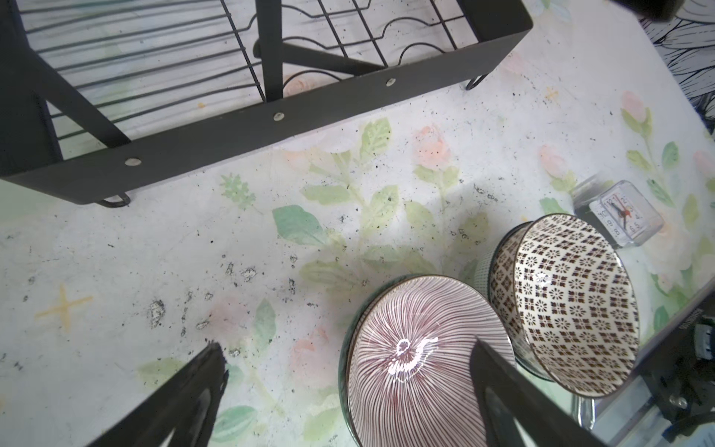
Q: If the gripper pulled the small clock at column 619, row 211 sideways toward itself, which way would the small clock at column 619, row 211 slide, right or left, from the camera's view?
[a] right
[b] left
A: [b]
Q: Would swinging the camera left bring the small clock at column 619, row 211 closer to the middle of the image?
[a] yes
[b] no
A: [b]
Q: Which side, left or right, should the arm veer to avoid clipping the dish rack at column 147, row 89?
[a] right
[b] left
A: [a]
